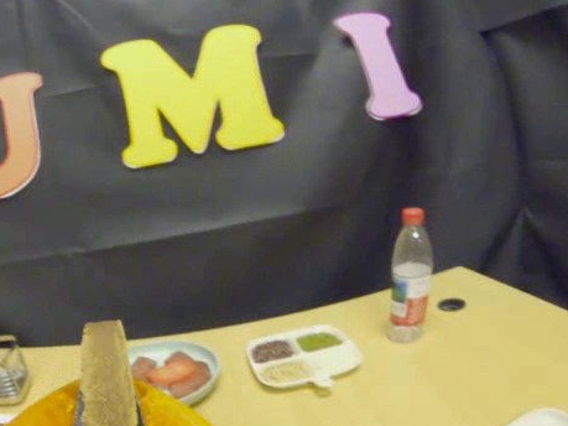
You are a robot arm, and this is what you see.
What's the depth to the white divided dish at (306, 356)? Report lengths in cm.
~59.8 cm.
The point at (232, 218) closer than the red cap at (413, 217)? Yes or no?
No.
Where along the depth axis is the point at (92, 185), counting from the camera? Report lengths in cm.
~76.1 cm.
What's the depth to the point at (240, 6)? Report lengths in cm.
~82.8 cm.
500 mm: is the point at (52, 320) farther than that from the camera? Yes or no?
Yes.
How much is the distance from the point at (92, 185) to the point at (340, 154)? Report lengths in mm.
~560 mm.
